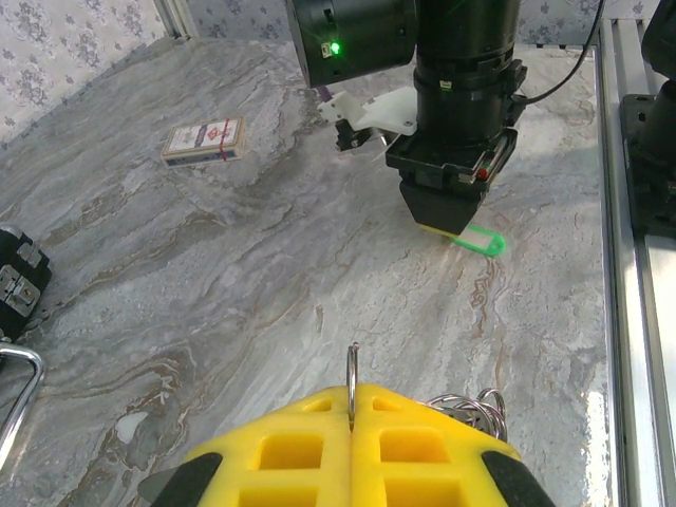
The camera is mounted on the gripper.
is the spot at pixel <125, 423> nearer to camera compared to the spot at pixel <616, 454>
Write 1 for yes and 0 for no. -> 0
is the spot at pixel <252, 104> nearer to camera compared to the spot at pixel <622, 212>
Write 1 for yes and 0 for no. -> 0
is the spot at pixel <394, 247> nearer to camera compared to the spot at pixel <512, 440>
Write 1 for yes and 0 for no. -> 0
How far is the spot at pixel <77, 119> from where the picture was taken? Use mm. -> 574
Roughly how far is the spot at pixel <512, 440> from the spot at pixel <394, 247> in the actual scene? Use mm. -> 168
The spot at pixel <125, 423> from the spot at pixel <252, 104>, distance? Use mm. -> 406
